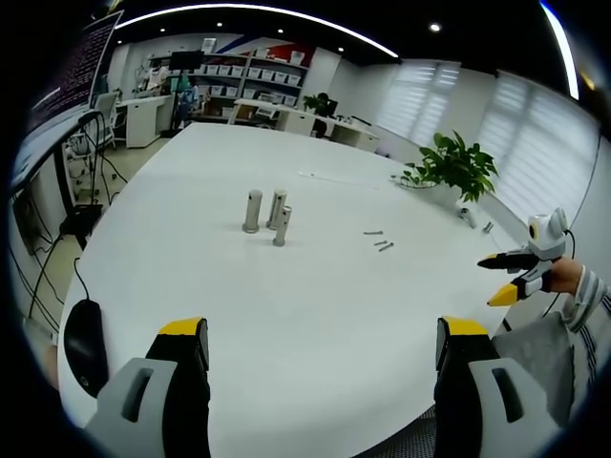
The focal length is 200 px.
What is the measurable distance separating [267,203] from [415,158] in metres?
3.21

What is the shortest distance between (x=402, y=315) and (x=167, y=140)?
375.4cm

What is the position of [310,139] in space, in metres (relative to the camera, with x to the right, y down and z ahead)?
(-0.046, -0.499, 0.998)

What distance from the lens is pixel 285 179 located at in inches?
19.41

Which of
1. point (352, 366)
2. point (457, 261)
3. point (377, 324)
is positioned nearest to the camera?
point (352, 366)

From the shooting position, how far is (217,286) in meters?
0.21

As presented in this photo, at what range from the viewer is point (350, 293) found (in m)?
0.27

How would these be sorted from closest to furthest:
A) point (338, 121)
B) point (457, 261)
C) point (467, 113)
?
point (457, 261)
point (467, 113)
point (338, 121)

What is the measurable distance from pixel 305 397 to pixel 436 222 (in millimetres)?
659

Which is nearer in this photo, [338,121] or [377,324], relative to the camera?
[377,324]

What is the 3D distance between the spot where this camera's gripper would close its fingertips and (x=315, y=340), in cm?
10.3

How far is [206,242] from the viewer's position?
0.838 ft

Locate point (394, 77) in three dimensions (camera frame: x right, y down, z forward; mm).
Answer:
(1587, -3282, 3109)

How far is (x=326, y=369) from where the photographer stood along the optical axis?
17.4 centimetres

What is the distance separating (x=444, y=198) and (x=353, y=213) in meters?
0.61

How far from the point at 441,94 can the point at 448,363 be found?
366.3cm

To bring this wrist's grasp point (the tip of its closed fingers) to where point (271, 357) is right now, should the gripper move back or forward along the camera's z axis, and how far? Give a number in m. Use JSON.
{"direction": "forward", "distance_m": 0.054}

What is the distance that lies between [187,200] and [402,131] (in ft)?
12.23

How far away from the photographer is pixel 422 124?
8.774 feet

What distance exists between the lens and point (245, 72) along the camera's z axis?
10.808ft

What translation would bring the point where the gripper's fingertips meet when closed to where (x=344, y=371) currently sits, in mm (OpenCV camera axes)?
(23, 88, 61)

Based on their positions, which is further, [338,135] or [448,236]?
[338,135]

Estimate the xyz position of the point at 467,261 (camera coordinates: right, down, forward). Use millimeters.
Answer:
(431, 83, 471)

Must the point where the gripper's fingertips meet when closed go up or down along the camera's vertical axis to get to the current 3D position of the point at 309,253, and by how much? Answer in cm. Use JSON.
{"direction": "up", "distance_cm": 2.8}

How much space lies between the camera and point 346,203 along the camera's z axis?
0.49m

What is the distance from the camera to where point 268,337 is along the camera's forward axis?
0.19 metres
